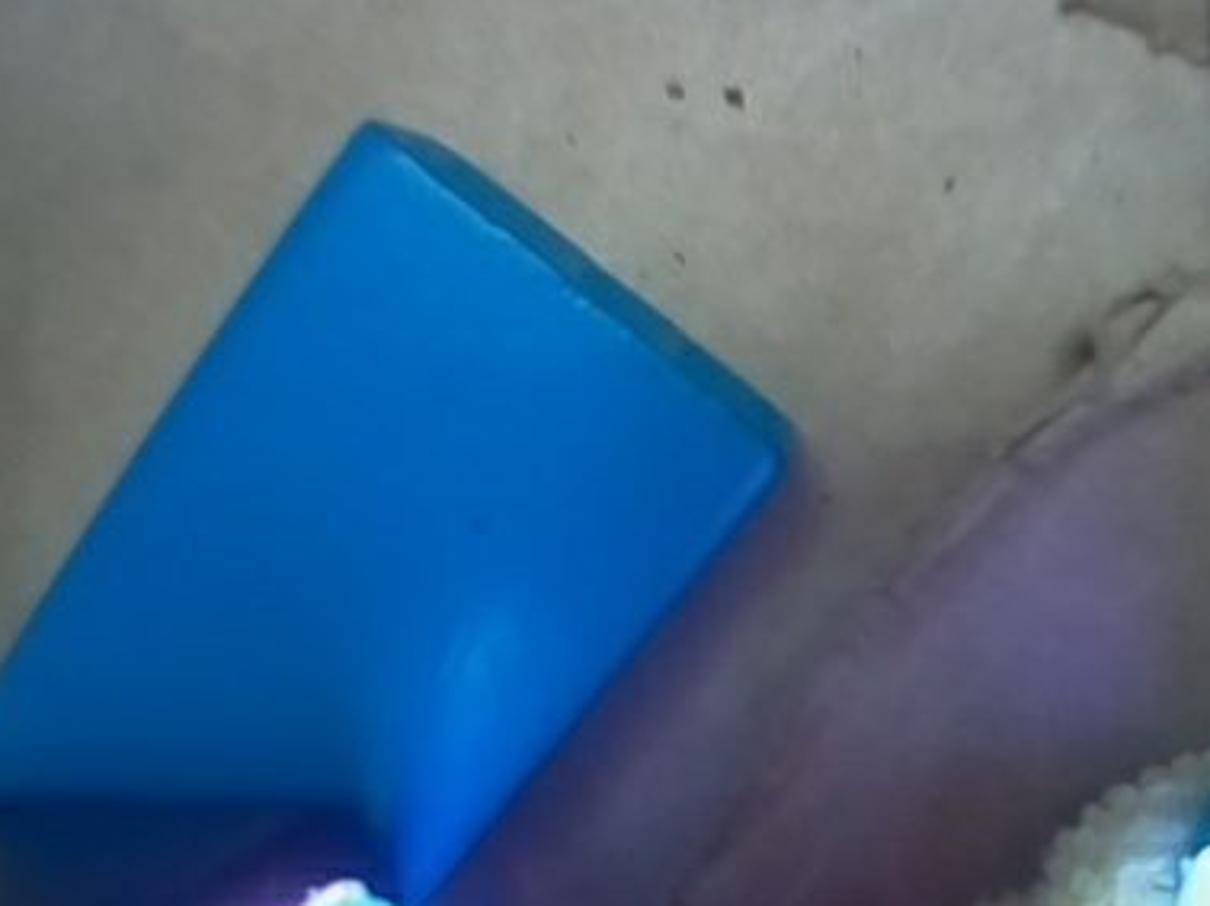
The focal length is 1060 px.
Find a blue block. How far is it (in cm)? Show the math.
Location: (443, 469)
Opposite edges: (145, 445), (559, 735)
Span in pixels = sqrt((559 - 145)**2 + (735 - 445)**2) = 505 px
True span ~ 2.9 cm
Distance from the camera = focal length * true span / span in pixels = 1060 * 2.9 / 505 = 6.1 cm
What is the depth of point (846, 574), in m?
0.071
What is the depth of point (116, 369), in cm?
7.3
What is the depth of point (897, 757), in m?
0.073
